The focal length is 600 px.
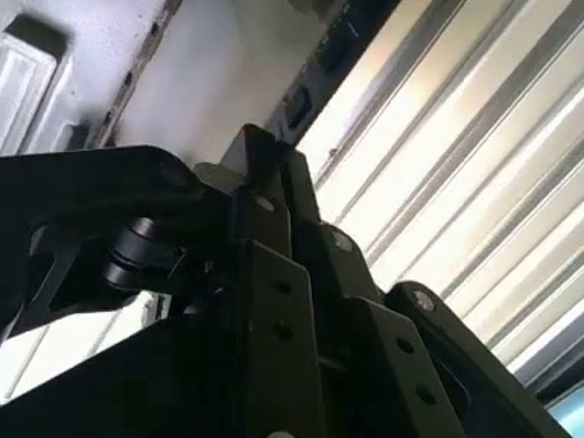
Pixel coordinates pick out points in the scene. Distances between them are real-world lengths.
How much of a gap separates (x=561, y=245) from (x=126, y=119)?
18.1 centimetres

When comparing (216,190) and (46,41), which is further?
(46,41)

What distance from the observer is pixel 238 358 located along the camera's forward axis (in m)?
0.07

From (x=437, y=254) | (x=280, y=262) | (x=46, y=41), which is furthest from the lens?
(x=437, y=254)

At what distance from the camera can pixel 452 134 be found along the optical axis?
22.0 centimetres

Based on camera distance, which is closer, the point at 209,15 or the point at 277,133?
the point at 277,133

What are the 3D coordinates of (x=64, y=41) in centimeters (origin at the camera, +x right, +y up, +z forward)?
(-7.0, 5.4, 17.6)

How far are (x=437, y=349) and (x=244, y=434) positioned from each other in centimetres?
5.4

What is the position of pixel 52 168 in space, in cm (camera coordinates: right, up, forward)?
(-3.9, 0.8, 9.4)

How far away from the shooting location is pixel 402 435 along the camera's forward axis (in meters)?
0.08

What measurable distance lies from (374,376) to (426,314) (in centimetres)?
3.0

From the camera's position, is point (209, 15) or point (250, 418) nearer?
point (250, 418)

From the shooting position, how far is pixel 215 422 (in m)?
0.07

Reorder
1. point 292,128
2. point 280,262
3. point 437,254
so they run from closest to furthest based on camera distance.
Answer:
point 280,262, point 292,128, point 437,254

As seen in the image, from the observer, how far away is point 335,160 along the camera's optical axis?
8.70 inches

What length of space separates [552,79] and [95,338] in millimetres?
207

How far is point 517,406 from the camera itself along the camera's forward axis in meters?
0.10

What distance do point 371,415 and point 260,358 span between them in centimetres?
2.0

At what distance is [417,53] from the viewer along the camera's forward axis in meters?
0.20

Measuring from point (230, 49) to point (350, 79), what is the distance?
0.145 ft

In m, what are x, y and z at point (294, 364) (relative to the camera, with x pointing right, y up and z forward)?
(0.000, -0.018, 0.077)

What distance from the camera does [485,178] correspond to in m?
0.23

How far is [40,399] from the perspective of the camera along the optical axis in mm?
66
